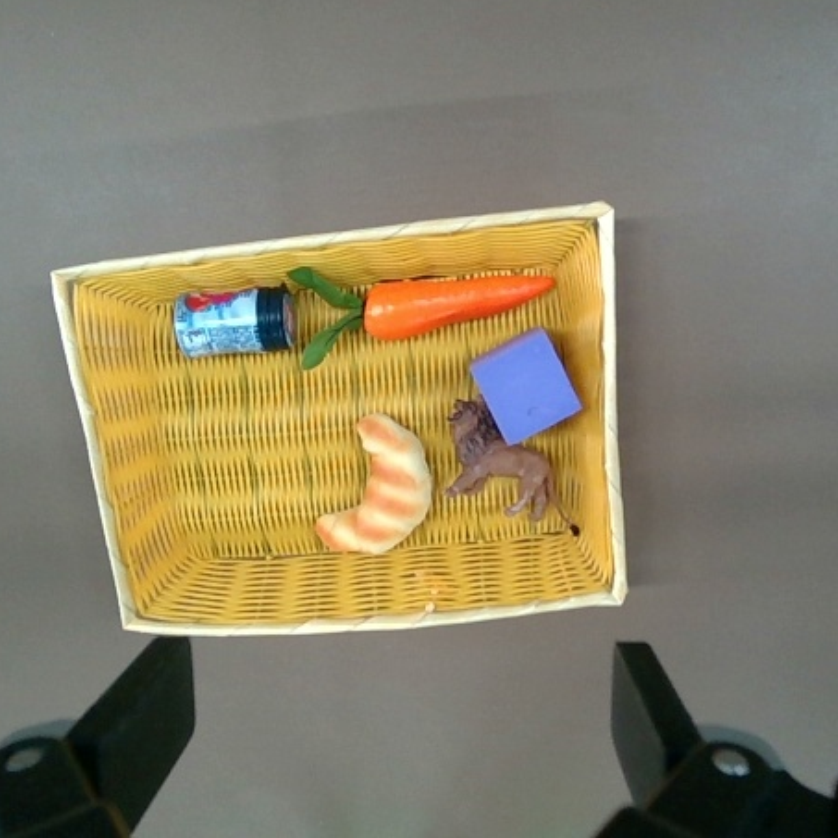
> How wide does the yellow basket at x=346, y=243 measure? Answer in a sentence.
The yellow basket at x=346, y=243 has a width of 38.4 centimeters.
